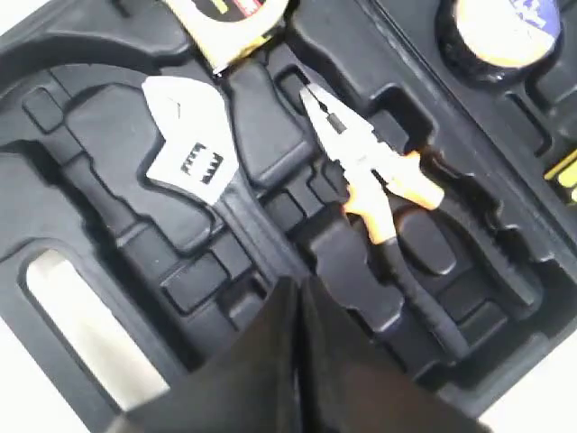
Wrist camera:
Question: Where along the depth axis is the spot at pixel 57,412, counting from the camera in m? Tell me briefly.
Answer: Depth: 0.197m.

Question: For the log: distance between the spot at pixel 416,128 and the spot at pixel 153,344 in m? Tell me briefly.
Answer: Around 0.151m, point to point.

Question: distance the spot at pixel 359,233 and the spot at pixel 564,139
Report lengths in m. Tell me briefly.
Answer: Around 0.111m.

Question: How far off is the spot at pixel 153,344 from whoever took this picture in m? Tell me briefly.
Answer: About 0.189m from the camera.

Question: What's the depth to the spot at pixel 416,128 in m? Tell me briefly.
Answer: 0.208m.

Question: How much distance separates the camera from the spot at pixel 359,233 in m? Tell me briefly.
Answer: 0.206m, roughly.

